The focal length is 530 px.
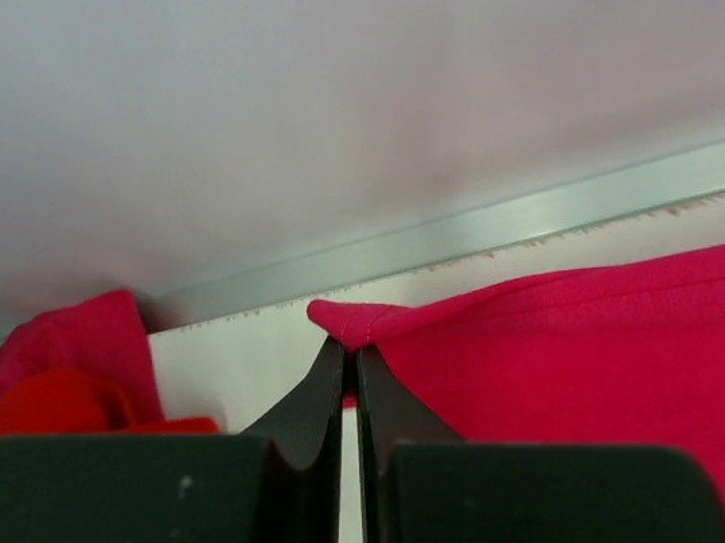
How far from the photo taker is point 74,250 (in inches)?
9.15

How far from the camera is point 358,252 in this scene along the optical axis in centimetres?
26.0

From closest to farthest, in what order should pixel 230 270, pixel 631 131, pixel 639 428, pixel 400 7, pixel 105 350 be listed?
pixel 400 7
pixel 639 428
pixel 631 131
pixel 105 350
pixel 230 270

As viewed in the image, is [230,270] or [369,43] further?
[230,270]

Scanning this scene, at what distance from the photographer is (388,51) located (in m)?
0.151

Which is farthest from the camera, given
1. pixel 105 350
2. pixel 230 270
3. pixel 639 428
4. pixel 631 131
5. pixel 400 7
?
pixel 230 270

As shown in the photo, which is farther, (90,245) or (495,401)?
(90,245)

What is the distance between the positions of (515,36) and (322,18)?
5.7cm

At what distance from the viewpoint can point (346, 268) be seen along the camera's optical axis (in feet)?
0.846

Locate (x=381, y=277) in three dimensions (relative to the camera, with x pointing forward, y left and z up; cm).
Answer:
(23.9, -0.8, -0.3)

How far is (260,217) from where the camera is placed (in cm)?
23.2

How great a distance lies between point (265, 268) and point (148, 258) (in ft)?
0.187

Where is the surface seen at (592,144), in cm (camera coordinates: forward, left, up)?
(21.8, -9.5, 5.2)

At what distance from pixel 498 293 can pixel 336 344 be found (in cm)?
8.2

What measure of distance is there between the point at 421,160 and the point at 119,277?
16.5 cm

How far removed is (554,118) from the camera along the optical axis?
19.6 centimetres

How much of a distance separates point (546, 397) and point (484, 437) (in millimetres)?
27

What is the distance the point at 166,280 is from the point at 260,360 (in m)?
0.075

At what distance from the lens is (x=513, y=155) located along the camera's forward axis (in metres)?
0.216

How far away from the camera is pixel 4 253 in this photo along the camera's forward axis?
224mm

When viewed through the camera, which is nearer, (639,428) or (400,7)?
(400,7)

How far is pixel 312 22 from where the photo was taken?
0.137m

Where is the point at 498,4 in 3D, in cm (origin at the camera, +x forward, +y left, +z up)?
(14.2, -3.6, 7.1)
